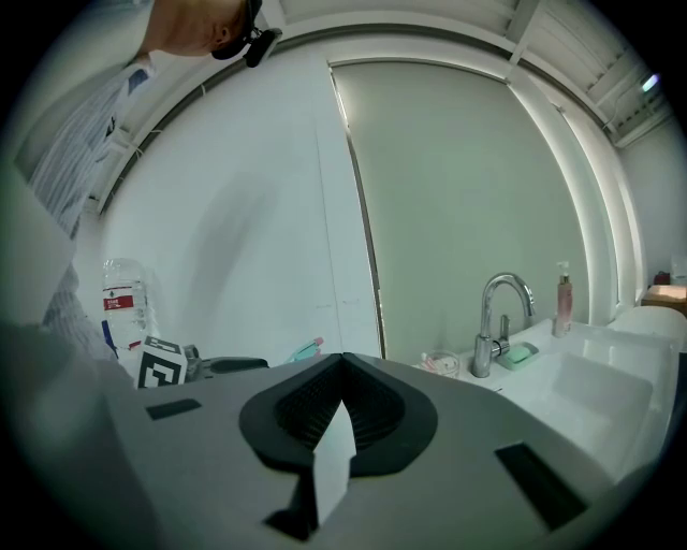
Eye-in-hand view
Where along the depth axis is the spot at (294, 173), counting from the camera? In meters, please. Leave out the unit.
0.437
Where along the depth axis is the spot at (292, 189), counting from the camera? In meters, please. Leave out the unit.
0.435
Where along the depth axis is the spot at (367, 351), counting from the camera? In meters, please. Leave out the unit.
0.388
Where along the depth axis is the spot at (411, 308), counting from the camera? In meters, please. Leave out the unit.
0.550
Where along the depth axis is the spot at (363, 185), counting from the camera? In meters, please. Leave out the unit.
0.591
